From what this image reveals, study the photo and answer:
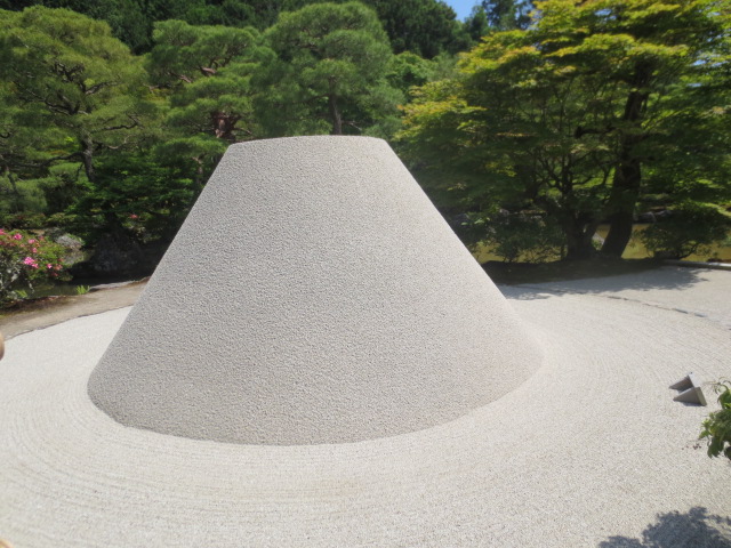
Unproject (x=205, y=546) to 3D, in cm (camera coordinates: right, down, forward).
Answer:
(-85, 144, 235)

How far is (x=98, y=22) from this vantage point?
47.7 feet

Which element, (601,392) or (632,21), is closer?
(601,392)

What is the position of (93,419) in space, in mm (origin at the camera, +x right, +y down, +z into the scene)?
(-2272, 1215, 3713)

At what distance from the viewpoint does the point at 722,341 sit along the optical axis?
5031mm

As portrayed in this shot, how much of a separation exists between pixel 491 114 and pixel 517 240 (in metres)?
3.03

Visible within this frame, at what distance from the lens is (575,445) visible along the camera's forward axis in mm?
3109

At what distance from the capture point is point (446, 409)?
351cm

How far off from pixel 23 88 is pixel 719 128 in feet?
58.5

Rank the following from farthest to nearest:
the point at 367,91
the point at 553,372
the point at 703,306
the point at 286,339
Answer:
the point at 367,91 > the point at 703,306 > the point at 553,372 > the point at 286,339

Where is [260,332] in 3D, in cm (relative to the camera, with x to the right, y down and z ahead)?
(-84, 47, 357)

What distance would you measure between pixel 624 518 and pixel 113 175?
55.0 ft

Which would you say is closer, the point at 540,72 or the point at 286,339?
the point at 286,339

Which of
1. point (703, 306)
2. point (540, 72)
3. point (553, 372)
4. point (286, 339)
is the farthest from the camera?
point (540, 72)

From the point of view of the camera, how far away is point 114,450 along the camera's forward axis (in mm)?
3254

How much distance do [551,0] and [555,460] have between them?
845 cm

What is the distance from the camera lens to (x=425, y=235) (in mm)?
4402

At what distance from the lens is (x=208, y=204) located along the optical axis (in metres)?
4.36

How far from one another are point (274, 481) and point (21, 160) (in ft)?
59.2

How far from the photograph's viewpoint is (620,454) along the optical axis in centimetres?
298

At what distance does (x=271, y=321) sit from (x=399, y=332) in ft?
3.44

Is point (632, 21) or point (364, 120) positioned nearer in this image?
point (632, 21)

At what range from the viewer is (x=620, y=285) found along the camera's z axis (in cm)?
816
